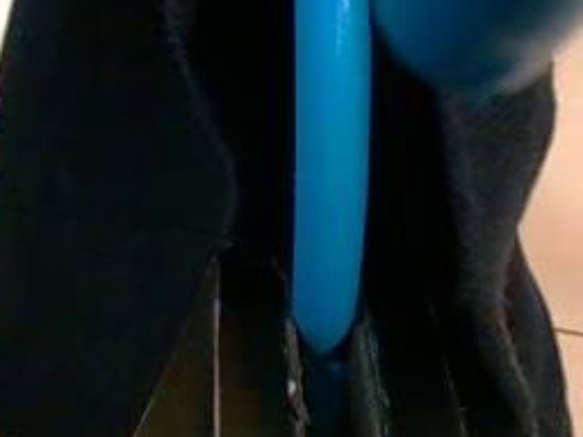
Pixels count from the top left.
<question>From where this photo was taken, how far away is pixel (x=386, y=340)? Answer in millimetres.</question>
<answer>roughly 82 millimetres</answer>
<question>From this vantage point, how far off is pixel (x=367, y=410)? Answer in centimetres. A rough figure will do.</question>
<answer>roughly 8 centimetres</answer>
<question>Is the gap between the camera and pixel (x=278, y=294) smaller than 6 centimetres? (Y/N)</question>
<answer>N</answer>
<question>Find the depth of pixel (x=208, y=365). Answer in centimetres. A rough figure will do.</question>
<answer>roughly 8 centimetres</answer>
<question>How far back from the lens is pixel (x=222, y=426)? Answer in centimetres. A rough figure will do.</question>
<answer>roughly 7 centimetres</answer>
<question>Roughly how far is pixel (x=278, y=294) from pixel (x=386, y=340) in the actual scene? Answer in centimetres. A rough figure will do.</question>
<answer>roughly 1 centimetre</answer>
